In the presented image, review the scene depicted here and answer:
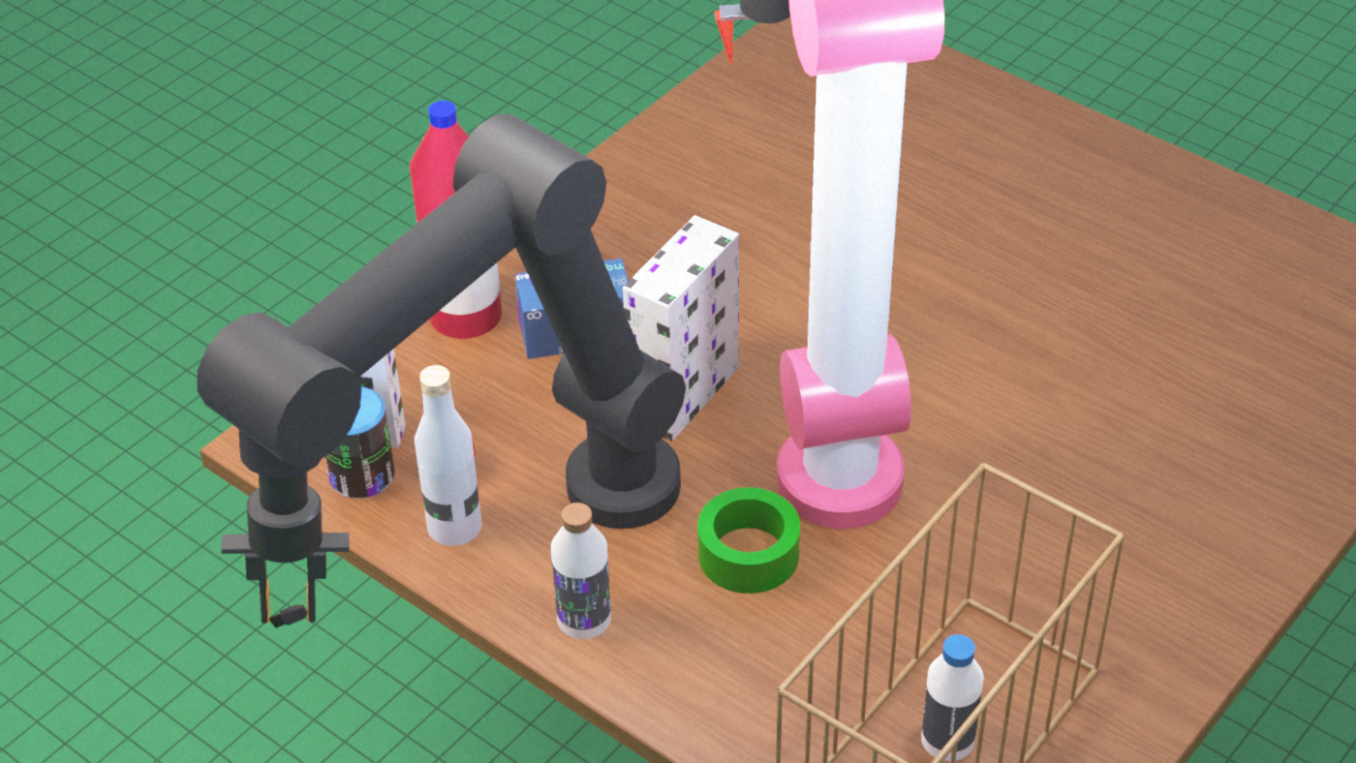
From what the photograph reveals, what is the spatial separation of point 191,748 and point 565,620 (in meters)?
0.896

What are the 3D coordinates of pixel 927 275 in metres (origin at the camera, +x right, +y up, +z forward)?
(0.306, 0.130, 2.678)

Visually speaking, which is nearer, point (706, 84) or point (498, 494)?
point (498, 494)

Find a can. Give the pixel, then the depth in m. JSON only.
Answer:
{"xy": [363, 452], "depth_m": 2.376}

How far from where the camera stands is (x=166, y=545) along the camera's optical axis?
3202 millimetres

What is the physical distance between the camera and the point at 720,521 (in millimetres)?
2358

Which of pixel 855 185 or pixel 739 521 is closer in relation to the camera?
pixel 855 185

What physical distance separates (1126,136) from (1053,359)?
0.445 m

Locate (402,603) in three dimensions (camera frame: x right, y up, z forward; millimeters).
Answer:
(-394, -318, 3117)

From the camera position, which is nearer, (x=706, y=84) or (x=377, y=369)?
(x=377, y=369)

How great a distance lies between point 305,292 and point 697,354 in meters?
1.310

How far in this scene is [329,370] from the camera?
1.850 m

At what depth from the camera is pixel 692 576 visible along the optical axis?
234.1 cm

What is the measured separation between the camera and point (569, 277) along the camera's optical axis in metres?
2.090

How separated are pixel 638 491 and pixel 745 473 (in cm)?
13.5

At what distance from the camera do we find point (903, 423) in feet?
7.571

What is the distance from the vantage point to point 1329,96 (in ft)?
12.861

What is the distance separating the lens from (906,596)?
2316 mm
